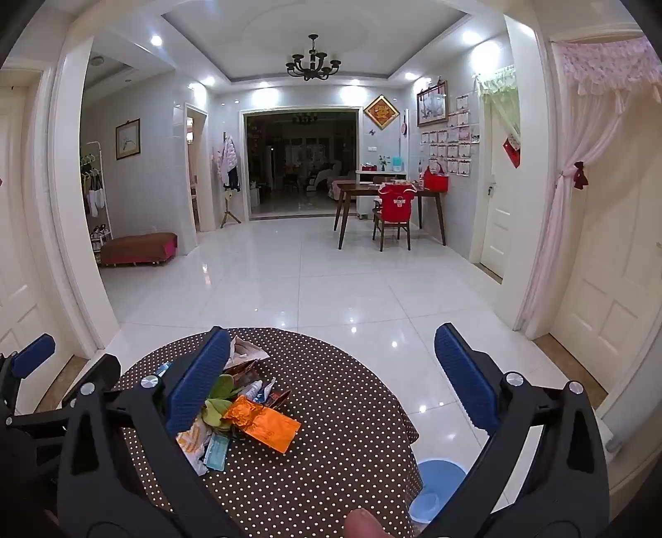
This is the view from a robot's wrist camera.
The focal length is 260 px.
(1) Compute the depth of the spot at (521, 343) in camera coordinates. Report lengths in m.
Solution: 1.415m from the camera.
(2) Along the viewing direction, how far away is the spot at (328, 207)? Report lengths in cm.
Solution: Maybe 526.6cm.
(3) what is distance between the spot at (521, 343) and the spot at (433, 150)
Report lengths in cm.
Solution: Straight line: 298.8cm.
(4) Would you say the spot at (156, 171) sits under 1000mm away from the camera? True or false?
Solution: false
